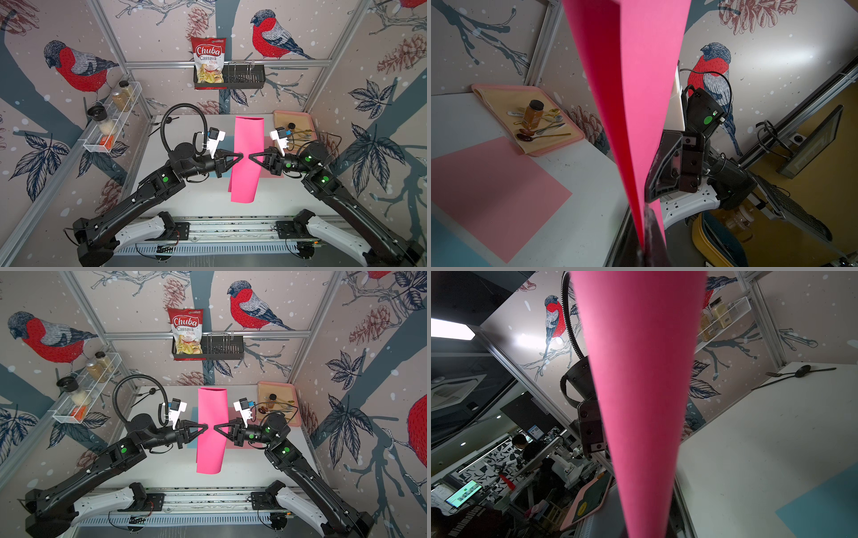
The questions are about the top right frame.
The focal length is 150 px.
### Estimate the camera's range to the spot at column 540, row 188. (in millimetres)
The camera is 459 millimetres from the spot at column 540, row 188.

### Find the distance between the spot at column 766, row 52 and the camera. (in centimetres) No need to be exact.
Close to 54 centimetres.

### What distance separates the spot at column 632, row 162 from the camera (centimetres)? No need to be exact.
6 centimetres.

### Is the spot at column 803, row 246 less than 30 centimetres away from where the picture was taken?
no

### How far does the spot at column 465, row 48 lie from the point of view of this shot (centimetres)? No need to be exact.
Around 51 centimetres.

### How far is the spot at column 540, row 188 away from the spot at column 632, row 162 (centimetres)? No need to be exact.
I'd say 53 centimetres.

